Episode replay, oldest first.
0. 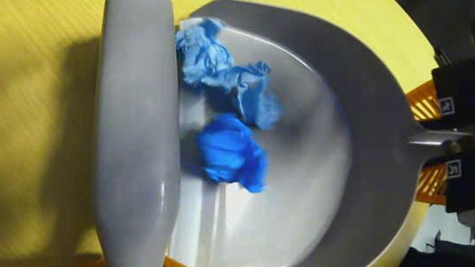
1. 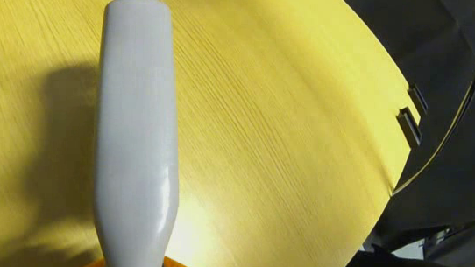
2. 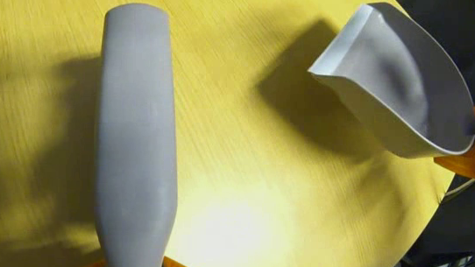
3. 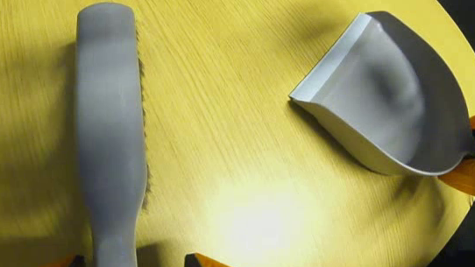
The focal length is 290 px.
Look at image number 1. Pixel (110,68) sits 95 mm from the camera.
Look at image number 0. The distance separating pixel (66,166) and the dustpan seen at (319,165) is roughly 171 mm.
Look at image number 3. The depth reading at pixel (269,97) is 187 mm.
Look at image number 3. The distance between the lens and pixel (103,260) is 95 mm.
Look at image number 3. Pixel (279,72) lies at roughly 195 mm from the camera.
